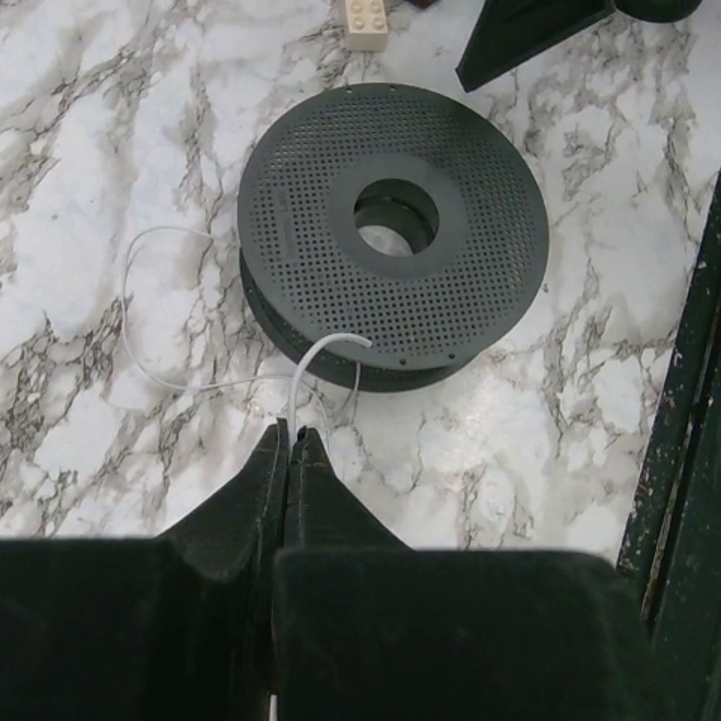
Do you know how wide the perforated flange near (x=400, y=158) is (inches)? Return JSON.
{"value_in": 7.6}
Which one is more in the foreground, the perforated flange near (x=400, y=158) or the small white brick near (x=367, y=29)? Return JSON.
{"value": "perforated flange"}
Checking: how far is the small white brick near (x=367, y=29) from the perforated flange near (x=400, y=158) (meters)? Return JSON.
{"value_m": 0.158}
